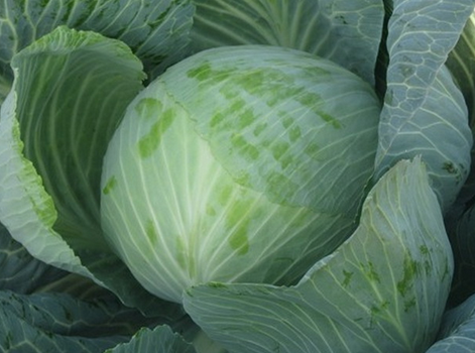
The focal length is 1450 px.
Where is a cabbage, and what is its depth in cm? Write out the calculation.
Location: (238, 168)
Edges: (109, 241), (373, 92)
Size in the image = √((373 - 109)² + (241 - 92)²) = 303 px
Physical size ≈ 20.0 cm
Distance = focal length · physical size / size in the image = 1450 · 20.0 / 303 = 95.7 cm
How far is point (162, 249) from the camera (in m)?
0.95
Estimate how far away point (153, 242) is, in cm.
96.1
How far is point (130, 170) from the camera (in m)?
0.98
